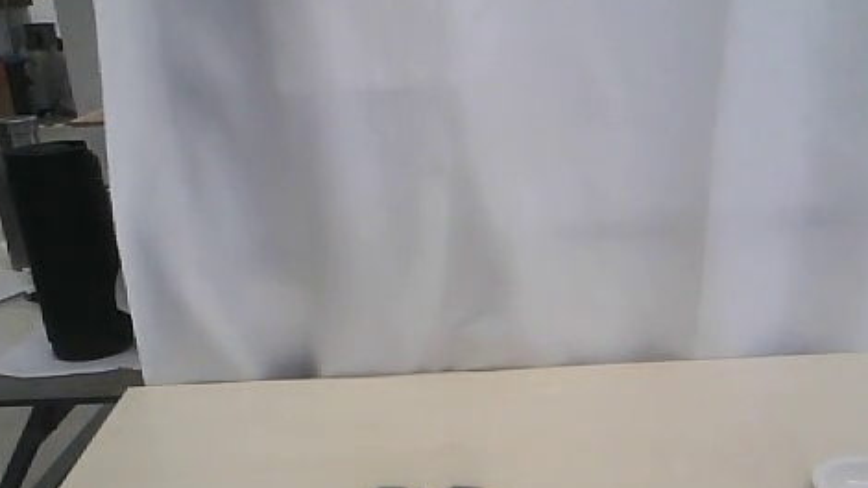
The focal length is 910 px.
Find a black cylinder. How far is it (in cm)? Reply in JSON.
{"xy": [56, 180], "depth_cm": 71.6}
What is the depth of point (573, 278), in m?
0.658
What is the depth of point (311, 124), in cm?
60.2
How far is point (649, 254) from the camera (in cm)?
65.1
